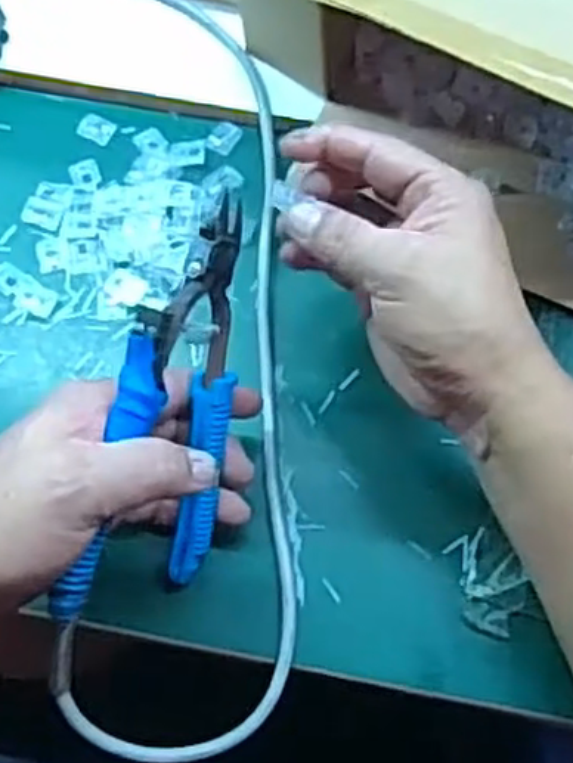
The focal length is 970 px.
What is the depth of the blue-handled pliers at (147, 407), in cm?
43.6
